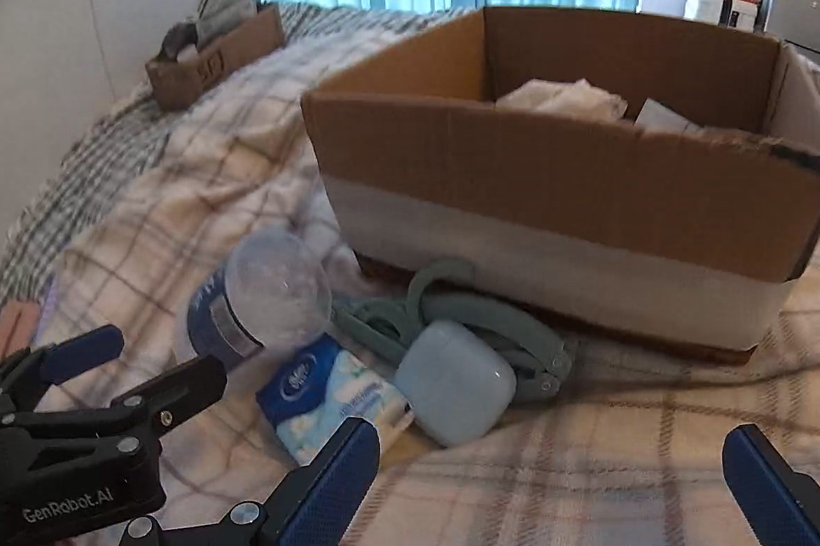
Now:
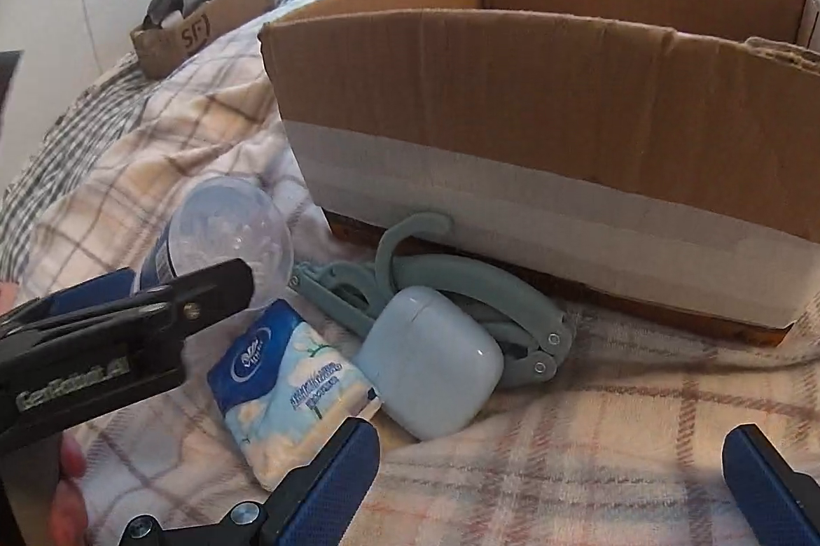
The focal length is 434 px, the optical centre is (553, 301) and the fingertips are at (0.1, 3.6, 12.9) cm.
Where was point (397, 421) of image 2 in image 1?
[426, 431]
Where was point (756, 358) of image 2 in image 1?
[725, 375]
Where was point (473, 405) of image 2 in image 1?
[492, 417]
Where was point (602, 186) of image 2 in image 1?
[592, 242]
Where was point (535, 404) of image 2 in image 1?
[542, 415]
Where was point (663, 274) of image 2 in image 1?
[644, 309]
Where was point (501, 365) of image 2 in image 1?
[514, 384]
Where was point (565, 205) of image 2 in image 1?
[565, 257]
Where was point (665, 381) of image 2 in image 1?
[649, 395]
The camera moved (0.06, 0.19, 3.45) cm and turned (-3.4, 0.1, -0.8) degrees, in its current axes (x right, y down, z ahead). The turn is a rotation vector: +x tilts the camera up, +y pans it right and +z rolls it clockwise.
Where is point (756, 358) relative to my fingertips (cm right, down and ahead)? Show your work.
Same point in image 1: (725, 375)
Lens distortion: too large to triangulate
Depth by eye ≈ 14.4 cm
Right of the camera ≈ 7.4 cm
Down from the camera ≈ 2.1 cm
From the fingertips = (right, down, depth) - fingertips = (7.4, 2.1, 14.4) - (0.1, 3.6, 12.9) = (7.3, -1.5, 1.5) cm
If I closed now, would that point be between the fingertips? no
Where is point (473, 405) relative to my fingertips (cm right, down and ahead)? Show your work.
Same point in image 1: (492, 417)
Lens distortion: small
Corrected for the turn = (492, 417) rotated by (3.4, -0.1, 0.8) degrees = (491, 389)
Disparity in x = 491 - 473 = 18 px
Pixels from centre = 491 - 553 = -62 px
Depth = (focal length · move right - pixels from centre · move ahead) / disparity = (434 · 0.06 - (-62) · 3.45) / 18 = (26.04 - (-213.9)) / 18 = 239.94 / 18 = 13.3 cm
Right of the camera = (x - centre x) · depth / focal length = (473 - 553) · 13.3 / 434 = -2.5 cm
Down from the camera = (y - centre y) · depth / focal length = (405 - 301) · 13.3 / 434 = 3.2 cm
From the fingertips = (right, down, depth) - fingertips = (-2.5, 3.2, 13.3) - (0.1, 3.6, 12.9) = (-2.6, -0.4, 0.4) cm
If I closed now, would that point be between the fingertips? maybe
